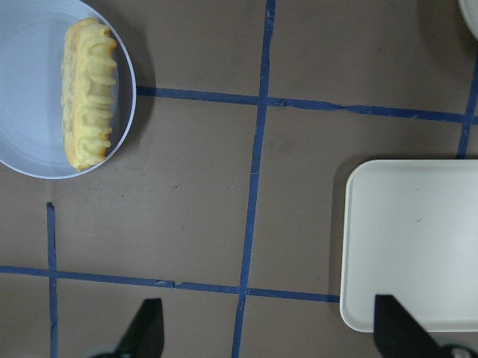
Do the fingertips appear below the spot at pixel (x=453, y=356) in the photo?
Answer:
no
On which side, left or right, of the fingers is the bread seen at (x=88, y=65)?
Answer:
left
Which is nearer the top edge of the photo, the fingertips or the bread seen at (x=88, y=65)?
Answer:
the bread seen at (x=88, y=65)
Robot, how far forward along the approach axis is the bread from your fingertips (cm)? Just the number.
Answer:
18.9
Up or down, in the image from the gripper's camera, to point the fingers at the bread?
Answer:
up
